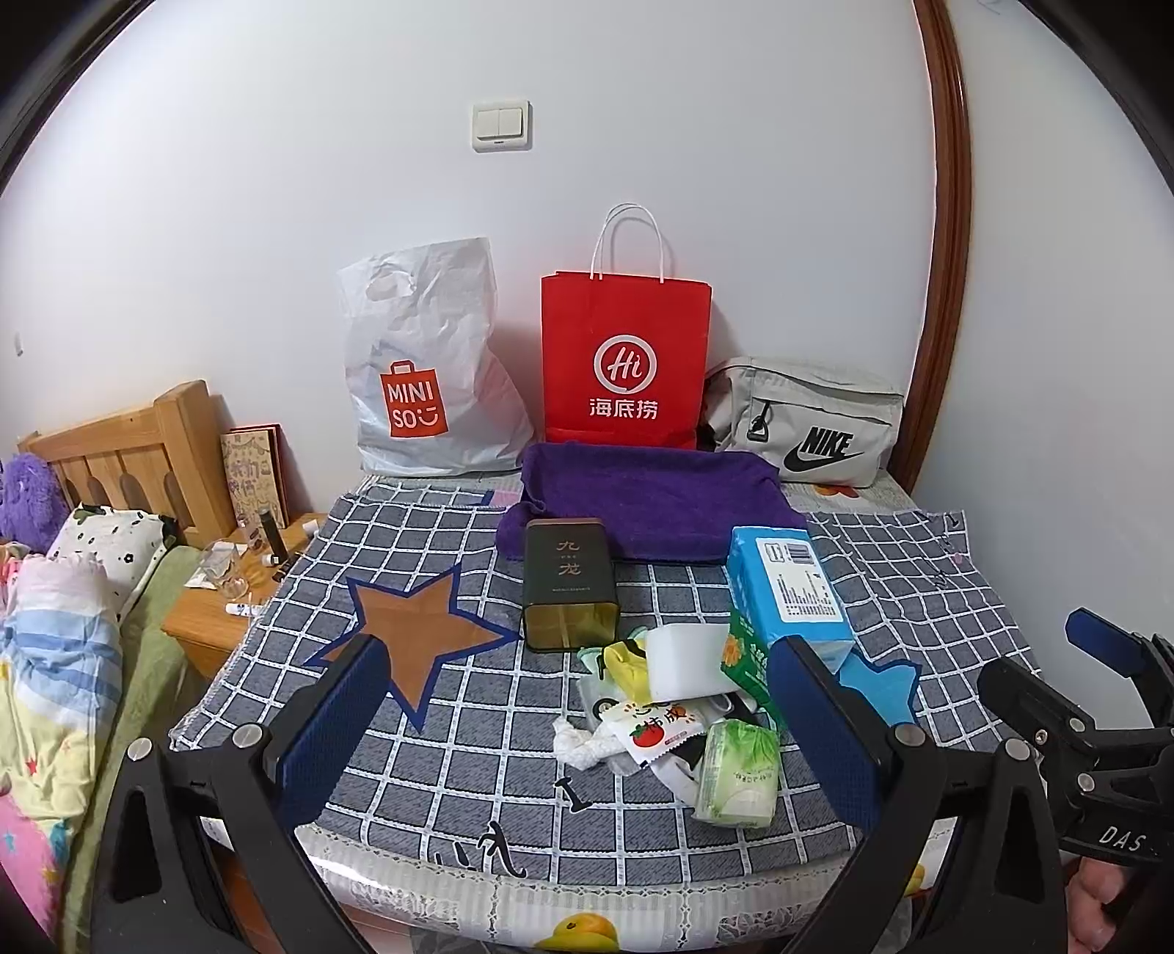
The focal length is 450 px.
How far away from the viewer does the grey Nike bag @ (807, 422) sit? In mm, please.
Its depth is about 604 mm.
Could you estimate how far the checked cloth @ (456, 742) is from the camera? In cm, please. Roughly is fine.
I'd say 30 cm.
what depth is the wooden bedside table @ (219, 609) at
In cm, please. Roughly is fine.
Roughly 58 cm.
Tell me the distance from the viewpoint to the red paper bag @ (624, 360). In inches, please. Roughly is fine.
23 in.
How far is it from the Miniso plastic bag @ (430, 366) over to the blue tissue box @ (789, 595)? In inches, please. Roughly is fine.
Approximately 18 in.
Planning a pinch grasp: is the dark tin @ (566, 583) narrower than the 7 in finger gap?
Yes
